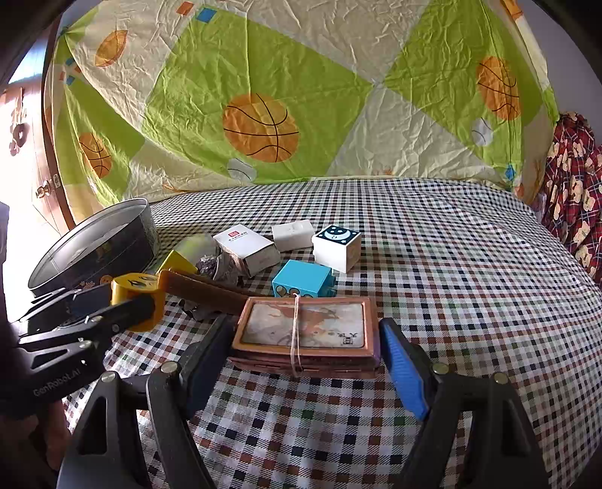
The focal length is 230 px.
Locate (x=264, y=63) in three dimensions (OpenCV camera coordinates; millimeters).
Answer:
(-75, -370, 317)

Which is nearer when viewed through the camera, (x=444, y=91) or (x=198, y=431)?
(x=198, y=431)

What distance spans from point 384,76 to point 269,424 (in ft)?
1.71

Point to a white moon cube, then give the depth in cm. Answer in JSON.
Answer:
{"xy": [336, 246], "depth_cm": 21.2}

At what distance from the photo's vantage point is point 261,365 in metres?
0.10

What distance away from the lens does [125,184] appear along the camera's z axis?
1.569 feet

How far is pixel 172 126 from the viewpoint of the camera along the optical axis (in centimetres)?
39.4

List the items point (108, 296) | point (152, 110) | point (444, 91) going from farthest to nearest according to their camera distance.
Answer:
point (152, 110)
point (444, 91)
point (108, 296)

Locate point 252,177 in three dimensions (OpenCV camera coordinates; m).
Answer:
(-0.115, -0.183, 0.491)

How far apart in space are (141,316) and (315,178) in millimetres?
436

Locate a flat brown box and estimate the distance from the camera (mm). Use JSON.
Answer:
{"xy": [306, 339], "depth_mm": 103}

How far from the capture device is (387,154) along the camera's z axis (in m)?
0.42

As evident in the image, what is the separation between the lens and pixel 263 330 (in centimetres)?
11.0

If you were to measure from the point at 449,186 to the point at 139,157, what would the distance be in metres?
0.73

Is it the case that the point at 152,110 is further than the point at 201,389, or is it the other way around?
the point at 152,110

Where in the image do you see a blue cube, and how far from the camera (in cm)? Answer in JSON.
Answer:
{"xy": [303, 280], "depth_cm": 17.3}

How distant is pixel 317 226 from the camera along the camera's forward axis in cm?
30.6

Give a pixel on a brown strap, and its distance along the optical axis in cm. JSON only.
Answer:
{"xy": [204, 291], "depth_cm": 15.0}

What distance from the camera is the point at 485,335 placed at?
137 millimetres

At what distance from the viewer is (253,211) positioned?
14.72 inches

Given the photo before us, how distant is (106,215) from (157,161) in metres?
0.20
